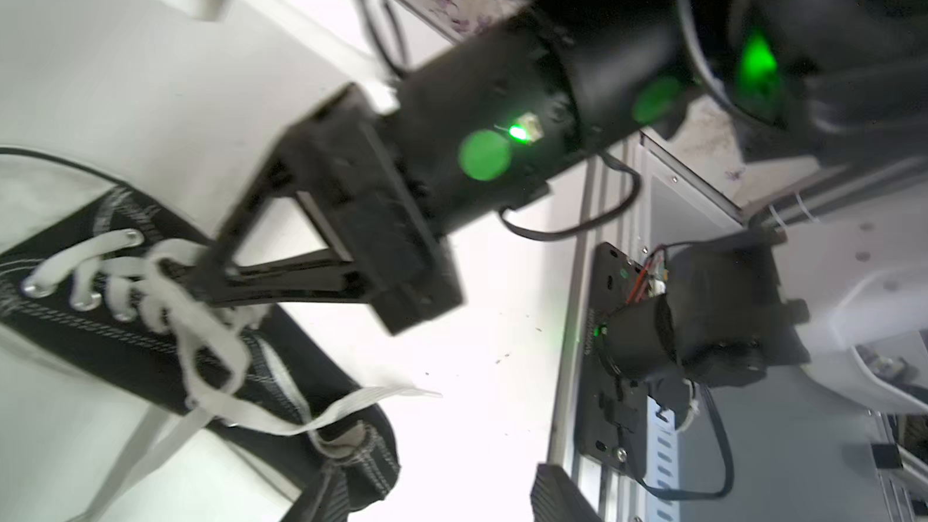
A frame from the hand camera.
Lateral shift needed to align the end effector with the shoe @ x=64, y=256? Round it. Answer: Left: 7 in
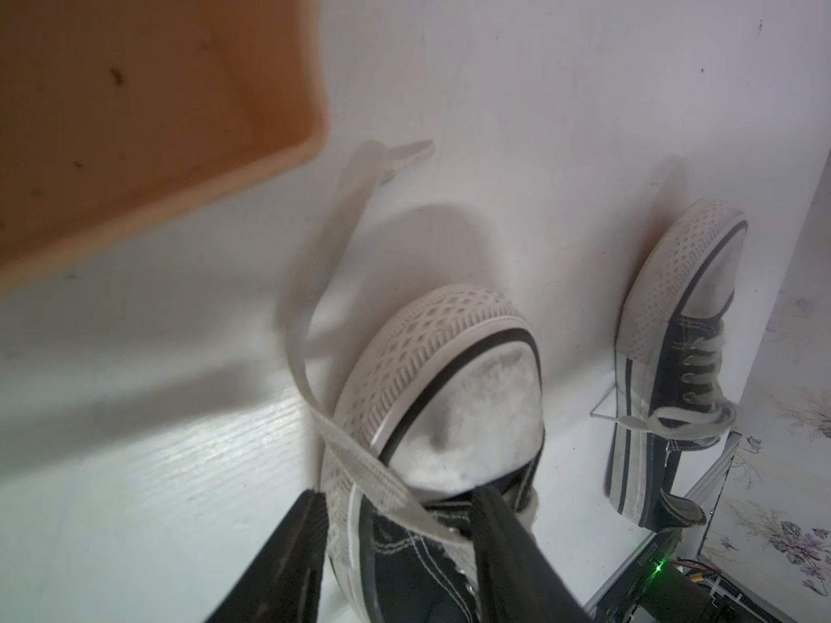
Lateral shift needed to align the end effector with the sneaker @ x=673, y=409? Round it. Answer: Right: 7 in
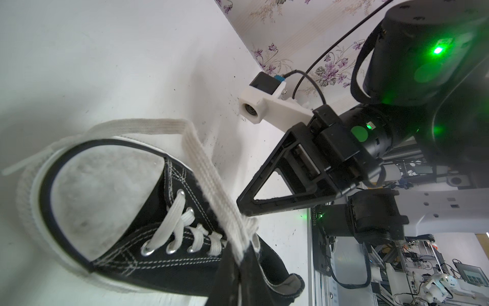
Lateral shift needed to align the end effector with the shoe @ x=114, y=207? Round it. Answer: Left: 3 in
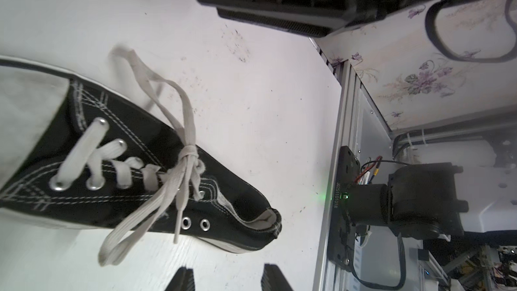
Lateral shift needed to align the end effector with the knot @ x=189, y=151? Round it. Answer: Left: 1 in
